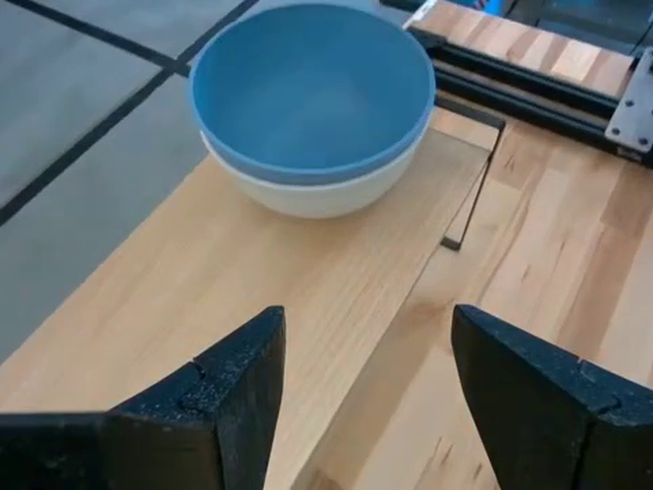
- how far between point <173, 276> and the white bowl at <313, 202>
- The distance separating point <173, 276> and the white bowl at <313, 202> is roughly 4.7 in.
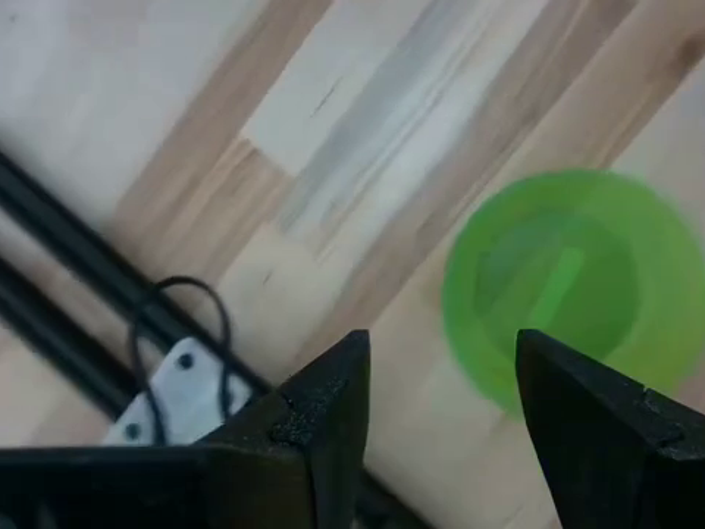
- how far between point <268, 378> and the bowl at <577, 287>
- The distance separating point <268, 378> and the bowl at <577, 287> is roughly 7.5 in.
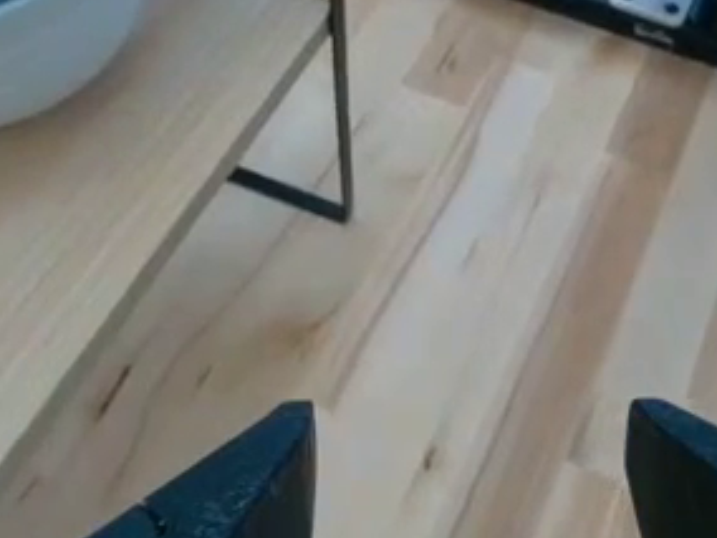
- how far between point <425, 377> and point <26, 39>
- The distance separating point <425, 377> and point <26, 39> is roughly 9.9 in.
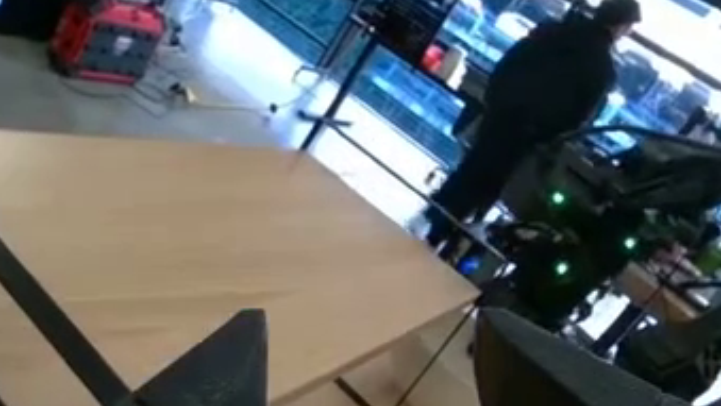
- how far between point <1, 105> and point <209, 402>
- The distance separating point <1, 105> and point <209, 402> is roughly 119.5 in.
